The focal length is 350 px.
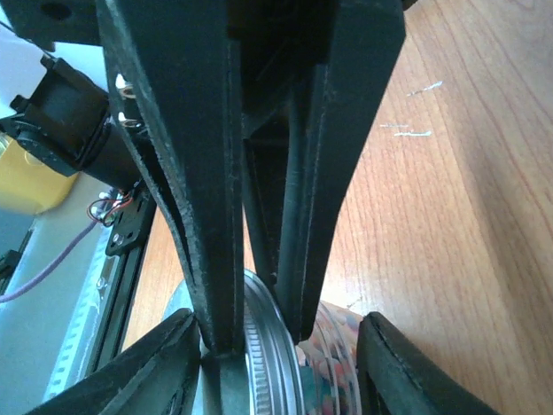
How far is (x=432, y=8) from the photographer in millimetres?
219

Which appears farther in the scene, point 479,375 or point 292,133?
point 479,375

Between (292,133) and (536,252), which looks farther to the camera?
(536,252)

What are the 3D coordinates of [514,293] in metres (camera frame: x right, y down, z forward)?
(0.086, 0.031, 0.124)

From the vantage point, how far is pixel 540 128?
0.471 ft

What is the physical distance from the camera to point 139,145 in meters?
0.096

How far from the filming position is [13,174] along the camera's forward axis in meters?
0.579

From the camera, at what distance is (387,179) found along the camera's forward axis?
0.601ft

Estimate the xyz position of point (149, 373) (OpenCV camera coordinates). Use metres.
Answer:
(-0.023, 0.030, 0.063)

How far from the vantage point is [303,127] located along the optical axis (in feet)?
0.244

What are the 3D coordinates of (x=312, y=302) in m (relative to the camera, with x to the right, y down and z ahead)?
(0.009, 0.023, 0.083)

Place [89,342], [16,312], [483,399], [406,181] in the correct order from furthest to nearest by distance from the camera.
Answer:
[16,312] > [89,342] > [406,181] > [483,399]

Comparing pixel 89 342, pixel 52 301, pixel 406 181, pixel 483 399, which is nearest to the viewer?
pixel 483 399

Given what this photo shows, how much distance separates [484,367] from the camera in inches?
4.74

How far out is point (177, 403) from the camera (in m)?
0.081

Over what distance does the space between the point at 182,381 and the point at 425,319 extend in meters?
0.101

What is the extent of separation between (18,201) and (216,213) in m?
0.732

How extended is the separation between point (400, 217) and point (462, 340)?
0.061 meters

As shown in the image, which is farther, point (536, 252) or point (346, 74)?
point (536, 252)

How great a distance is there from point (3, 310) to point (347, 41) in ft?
2.418

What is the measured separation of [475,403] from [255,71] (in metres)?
0.093

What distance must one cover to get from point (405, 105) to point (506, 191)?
79mm

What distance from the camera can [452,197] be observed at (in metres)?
0.156
